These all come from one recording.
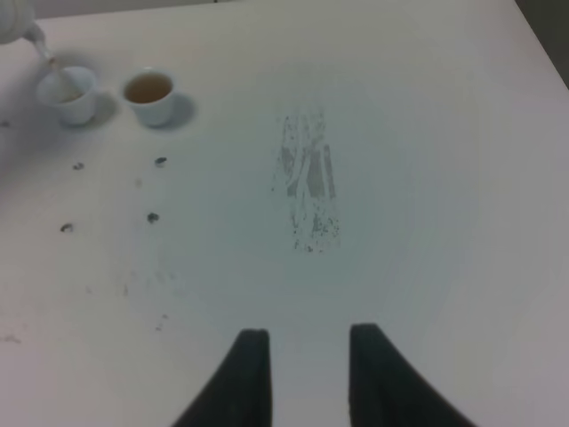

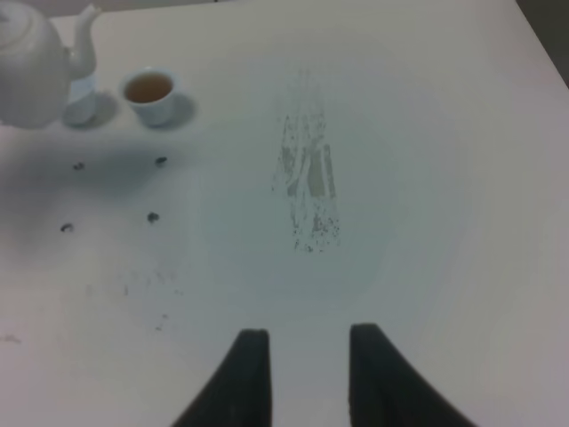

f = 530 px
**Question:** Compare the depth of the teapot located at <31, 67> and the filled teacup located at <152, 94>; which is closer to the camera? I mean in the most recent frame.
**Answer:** teapot

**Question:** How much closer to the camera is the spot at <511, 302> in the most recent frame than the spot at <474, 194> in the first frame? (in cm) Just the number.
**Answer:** 6.7

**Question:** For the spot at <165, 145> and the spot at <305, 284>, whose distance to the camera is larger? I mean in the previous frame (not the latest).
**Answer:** spot at <165, 145>

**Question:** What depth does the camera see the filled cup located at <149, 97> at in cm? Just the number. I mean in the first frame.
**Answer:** 52.6

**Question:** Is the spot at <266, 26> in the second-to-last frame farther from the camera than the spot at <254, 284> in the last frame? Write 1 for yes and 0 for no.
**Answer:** 1

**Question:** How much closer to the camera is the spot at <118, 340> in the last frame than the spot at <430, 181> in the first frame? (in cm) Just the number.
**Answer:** 8.2

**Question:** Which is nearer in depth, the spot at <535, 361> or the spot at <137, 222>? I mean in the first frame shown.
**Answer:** spot at <535, 361>

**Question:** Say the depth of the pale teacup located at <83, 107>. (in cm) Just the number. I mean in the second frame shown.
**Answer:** 52.0

